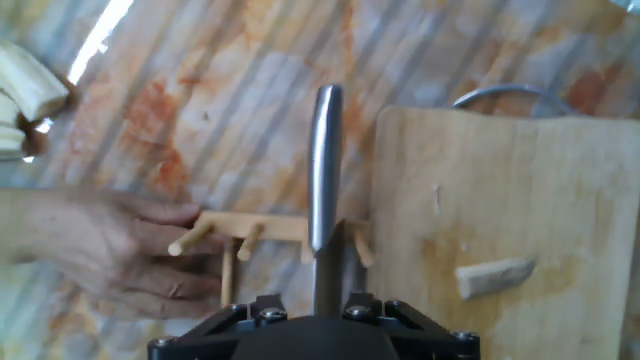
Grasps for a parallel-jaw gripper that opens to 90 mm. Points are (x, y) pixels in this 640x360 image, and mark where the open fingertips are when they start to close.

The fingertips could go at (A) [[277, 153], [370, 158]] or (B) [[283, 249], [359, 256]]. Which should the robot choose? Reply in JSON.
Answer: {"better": "A", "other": "off_balance"}

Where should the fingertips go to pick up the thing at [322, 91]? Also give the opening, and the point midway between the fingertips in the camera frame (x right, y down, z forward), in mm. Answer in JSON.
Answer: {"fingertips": [[291, 163], [354, 168]], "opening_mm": 45, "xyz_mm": [0, -7, 323]}

